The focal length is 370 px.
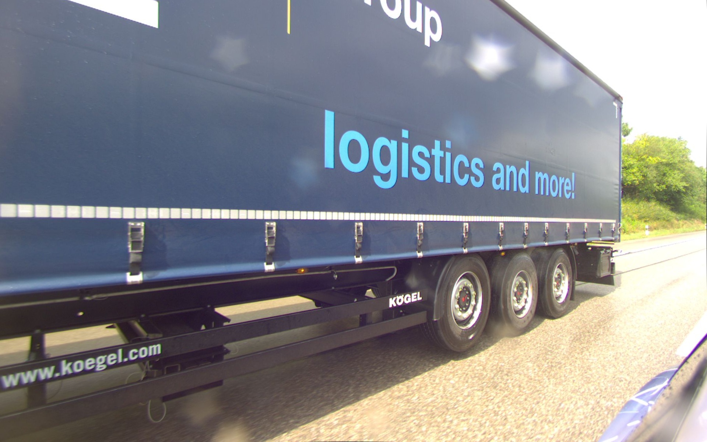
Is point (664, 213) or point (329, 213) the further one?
point (664, 213)

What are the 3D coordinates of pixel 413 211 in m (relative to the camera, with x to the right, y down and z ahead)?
(0.54, -0.04, 3.04)

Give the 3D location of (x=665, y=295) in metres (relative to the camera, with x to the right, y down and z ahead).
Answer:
(6.08, 1.45, 7.03)

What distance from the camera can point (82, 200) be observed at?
5.17 feet

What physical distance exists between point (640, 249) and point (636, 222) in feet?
105

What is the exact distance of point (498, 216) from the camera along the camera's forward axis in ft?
13.5

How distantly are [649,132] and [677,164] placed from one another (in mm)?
17686

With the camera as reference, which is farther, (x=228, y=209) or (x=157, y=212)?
(x=228, y=209)

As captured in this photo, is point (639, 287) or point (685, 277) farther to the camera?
point (685, 277)

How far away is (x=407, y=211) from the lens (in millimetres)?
2953

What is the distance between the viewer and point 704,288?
7.71 meters

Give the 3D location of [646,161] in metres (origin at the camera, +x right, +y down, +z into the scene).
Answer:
(43.29, -7.75, 53.15)

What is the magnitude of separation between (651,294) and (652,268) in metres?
4.88

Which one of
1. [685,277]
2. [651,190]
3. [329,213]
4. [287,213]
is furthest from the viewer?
[651,190]

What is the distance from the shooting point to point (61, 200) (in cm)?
158

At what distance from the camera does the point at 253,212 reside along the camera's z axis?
211 centimetres

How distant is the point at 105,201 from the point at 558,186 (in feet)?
17.7

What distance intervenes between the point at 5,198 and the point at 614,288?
941 cm

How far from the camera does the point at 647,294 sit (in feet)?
23.5

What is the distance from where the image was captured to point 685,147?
6657 centimetres

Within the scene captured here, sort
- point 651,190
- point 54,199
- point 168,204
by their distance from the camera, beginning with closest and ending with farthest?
point 54,199 < point 168,204 < point 651,190

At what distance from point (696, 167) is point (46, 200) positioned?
99.9 metres

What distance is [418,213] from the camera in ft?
10.1
